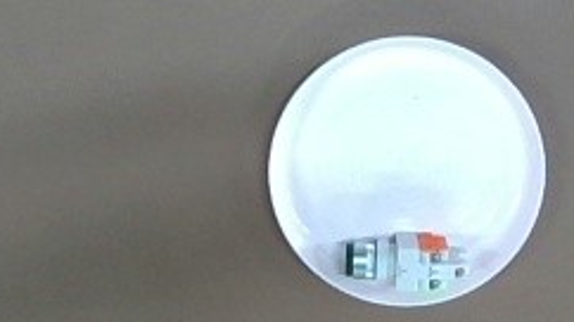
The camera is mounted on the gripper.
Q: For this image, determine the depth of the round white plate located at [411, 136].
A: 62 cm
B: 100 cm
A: A
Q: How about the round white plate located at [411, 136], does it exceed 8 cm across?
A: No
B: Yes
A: B
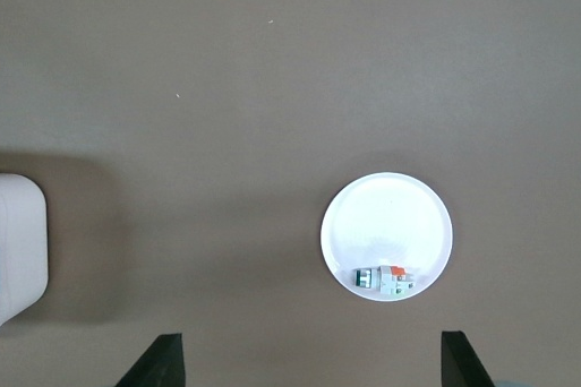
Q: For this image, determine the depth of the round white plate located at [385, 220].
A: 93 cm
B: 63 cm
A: B
